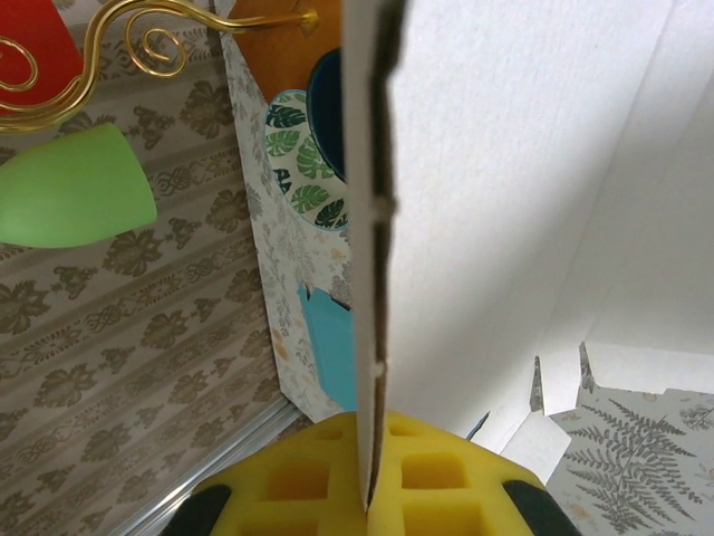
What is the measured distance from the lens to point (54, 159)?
0.29 meters

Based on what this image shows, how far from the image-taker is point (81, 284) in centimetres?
50.2

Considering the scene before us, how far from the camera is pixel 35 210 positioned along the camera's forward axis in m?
0.29

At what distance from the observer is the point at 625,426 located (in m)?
0.33

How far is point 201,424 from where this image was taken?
78.0cm

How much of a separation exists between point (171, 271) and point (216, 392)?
0.933ft

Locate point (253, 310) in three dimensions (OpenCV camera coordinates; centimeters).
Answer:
(-18.1, 7.4, 74.0)

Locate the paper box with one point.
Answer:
(502, 168)

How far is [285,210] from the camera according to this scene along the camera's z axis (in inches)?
21.27

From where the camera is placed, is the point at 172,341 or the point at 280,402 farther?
the point at 280,402

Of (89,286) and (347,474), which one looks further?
(89,286)

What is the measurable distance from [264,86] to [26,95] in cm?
19.4

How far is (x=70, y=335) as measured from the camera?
1.710ft

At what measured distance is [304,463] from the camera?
0.07 meters

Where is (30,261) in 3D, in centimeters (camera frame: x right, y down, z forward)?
(-34.5, -0.6, 45.1)

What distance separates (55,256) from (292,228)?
0.26m

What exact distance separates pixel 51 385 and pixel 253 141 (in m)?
0.39

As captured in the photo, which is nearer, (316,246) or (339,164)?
(339,164)
